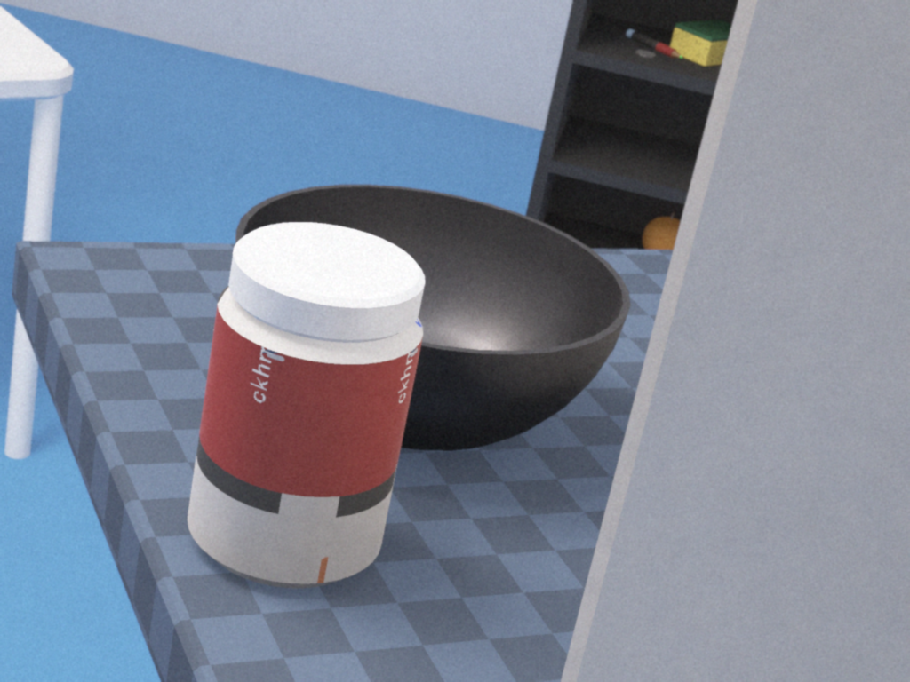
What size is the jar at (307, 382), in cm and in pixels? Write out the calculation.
Real span ≈ 11.9 cm
Edge pixels: (267, 585), (338, 227)
Span in pixels = √((338 − 267)² + (585 − 227)²) = 365 px
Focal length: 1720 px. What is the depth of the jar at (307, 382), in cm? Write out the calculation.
Distance from the camera = focal length × real span ÷ span in pixels = 1720 × 11.9 ÷ 365 = 56.1 cm
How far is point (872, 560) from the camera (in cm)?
31.2
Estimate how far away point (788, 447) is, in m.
0.308
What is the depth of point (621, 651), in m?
0.333
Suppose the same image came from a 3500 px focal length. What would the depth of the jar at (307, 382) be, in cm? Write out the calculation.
Distance from the camera = focal length × real span ÷ span in pixels = 3500 × 11.9 ÷ 365 = 114.1 cm
